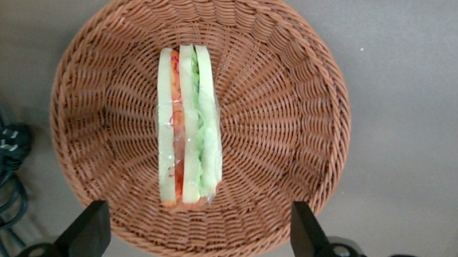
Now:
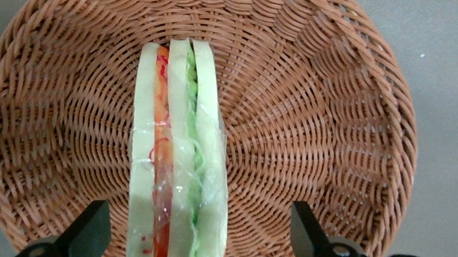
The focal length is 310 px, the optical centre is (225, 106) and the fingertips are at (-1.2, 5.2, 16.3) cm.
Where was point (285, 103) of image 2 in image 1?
[262, 86]
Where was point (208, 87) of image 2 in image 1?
[206, 77]
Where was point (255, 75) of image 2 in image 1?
[240, 67]
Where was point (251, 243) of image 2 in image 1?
[243, 192]
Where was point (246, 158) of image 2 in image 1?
[236, 128]
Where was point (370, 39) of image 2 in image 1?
[314, 41]
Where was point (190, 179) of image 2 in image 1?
[196, 134]
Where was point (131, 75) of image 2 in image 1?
[152, 71]
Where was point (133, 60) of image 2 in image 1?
[153, 60]
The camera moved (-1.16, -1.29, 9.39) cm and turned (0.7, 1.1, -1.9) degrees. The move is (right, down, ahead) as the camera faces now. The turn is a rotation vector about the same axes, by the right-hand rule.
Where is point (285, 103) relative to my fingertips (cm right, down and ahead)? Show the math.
In image 1: (262, 86)
Lens distortion: small
Corrected for the turn = (262, 86) rotated by (-0.7, -1.1, 1.9) degrees = (257, 91)
Shift in x = 257 - 285 = -28 px
Pixels from centre = 257 - 225 = 32 px
Depth = (focal length * move right - pixels from centre * move ahead) / shift = (310 * (-1.16) - 32 * 9.39) / (-28) = (-359.6 - 300.48) / (-28) = -660.08 / (-28) = 23.6 cm
Right of the camera = (x - centre x) * depth / focal length = (285 - 225) * 23.6 / 310 = 4.6 cm
Down from the camera = (y - centre y) * depth / focal length = (103 - 106) * 23.6 / 310 = -0.2 cm
From the fingertips = (right, down, depth) - fingertips = (4.6, -0.2, 23.6) - (-1.2, 5.2, 16.3) = (5.8, -5.4, 7.3) cm
Between the fingers? no
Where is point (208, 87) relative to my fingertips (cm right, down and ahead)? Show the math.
In image 1: (206, 77)
Lens distortion: small
Corrected for the turn = (206, 77) rotated by (-0.7, -1.1, 1.9) degrees = (201, 80)
Shift in x = 201 - 208 = -7 px, too small to triangulate
Estimated depth ≈ 18.2 cm
Right of the camera = (x - centre x) * depth / focal length = (208 - 225) * 18.2 / 310 = -1.0 cm
Down from the camera = (y - centre y) * depth / focal length = (87 - 106) * 18.2 / 310 = -1.1 cm
From the fingertips = (right, down, depth) - fingertips = (-1.0, -1.1, 18.2) - (-1.2, 5.2, 16.3) = (0.2, -6.3, 1.9) cm
Between the fingers? no
